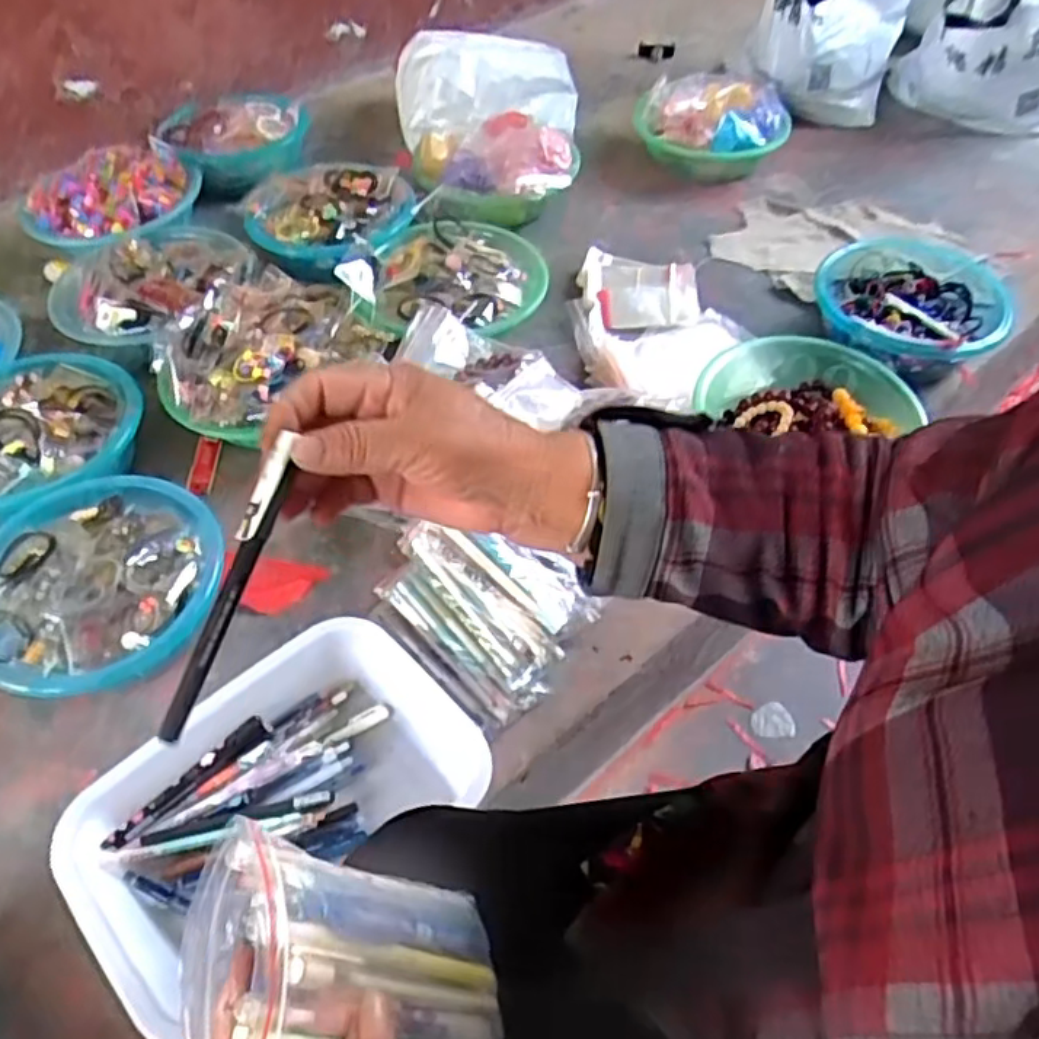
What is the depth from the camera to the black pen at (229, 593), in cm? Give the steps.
Edge pixels: (293, 432), (172, 743)
Real size parallel to the image plane ≈ 14.3 cm
Size in the image = √((293 - 172)² + (743 - 432)²) = 334 px
Focal length ≈ 810 px
Distance from the camera = focal length · real size / size in the image = 810 · 14.3 / 334 = 34.7 cm
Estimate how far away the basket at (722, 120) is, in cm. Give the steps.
Edge pixels: (634, 126), (791, 126)
Real size parallel to the image plane ≈ 24.1 cm
Size in the image = 791 - 634 = 157 px
Distance from the camera = focal length · real size / size in the image = 810 · 24.1 / 157 = 124.3 cm
